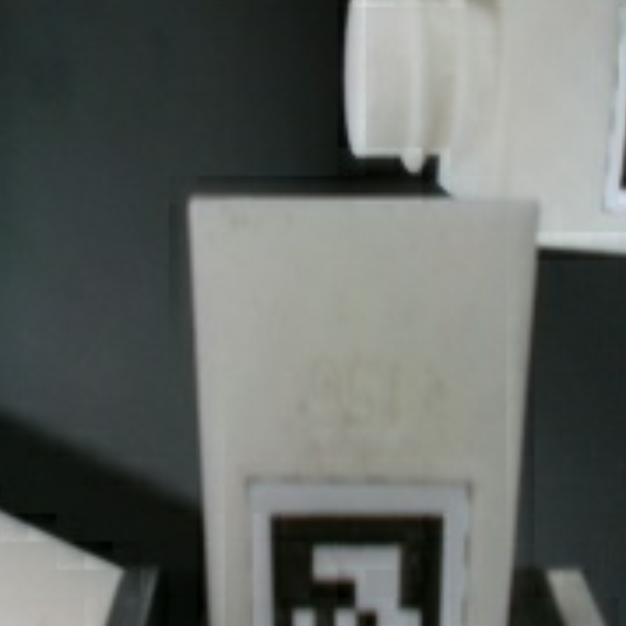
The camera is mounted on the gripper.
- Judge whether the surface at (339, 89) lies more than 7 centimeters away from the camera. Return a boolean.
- True
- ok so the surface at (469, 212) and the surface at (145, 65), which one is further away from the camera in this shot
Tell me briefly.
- the surface at (145, 65)
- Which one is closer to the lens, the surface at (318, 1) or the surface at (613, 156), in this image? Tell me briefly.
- The surface at (613, 156) sits closer.
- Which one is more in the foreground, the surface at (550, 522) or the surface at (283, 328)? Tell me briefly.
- The surface at (283, 328) sits closer.
